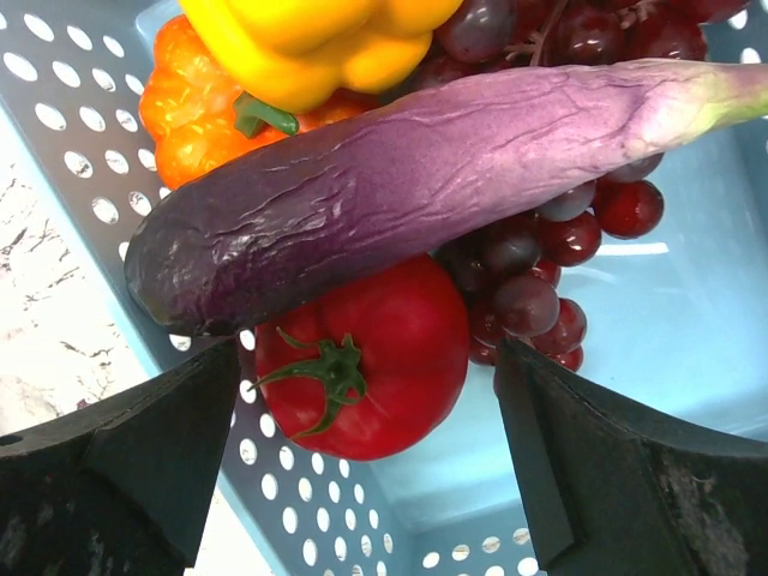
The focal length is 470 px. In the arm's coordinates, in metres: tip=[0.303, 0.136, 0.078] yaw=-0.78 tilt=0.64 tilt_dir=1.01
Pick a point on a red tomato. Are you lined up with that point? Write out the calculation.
Red tomato: pixel (401, 315)
Going straight down, the gripper lands at: (369, 353)
Gap right in the picture ≈ 0.010 m
Gap up in the picture ≈ 0.014 m
Picture right, in the arm's axes = (cos(yaw), sin(yaw)) = (cos(-0.78), sin(-0.78)) = (0.711, -0.703)
Picture up, in the arm's axes = (-sin(yaw), cos(yaw)) = (0.703, 0.711)
Move = gap right × picture right + gap up × picture up = 0.010 × (0.711, -0.703) + 0.014 × (0.703, 0.711) = (0.017, 0.003) m
Target = tip + move = (0.303, 0.136) + (0.017, 0.003) = (0.320, 0.139) m
Distance to move = √(0.017² + 0.003²) = 0.017 m
Lined up (within 0.02 m)? 0.017 < 0.02, so yes
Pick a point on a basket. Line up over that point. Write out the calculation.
Basket: pixel (673, 299)
Going straight down, the gripper lands at: (369, 353)
Gap right in the picture ≈ 0.114 m
Gap up in the picture ≈ 0.003 m
Picture right, in the arm's axes = (cos(yaw), sin(yaw)) = (cos(-0.78), sin(-0.78)) = (0.711, -0.703)
Picture up, in the arm's axes = (-sin(yaw), cos(yaw)) = (0.703, 0.711)
Move = gap right × picture right + gap up × picture up = 0.114 × (0.711, -0.703) + 0.003 × (0.703, 0.711) = (0.083, -0.078) m
Target = tip + move = (0.303, 0.136) + (0.083, -0.078) = (0.386, 0.058) m
Distance to move = √(0.083² + (-0.078)²) = 0.114 m
Lined up already (within 0.02 m)? 0.114 ≥ 0.02, so no
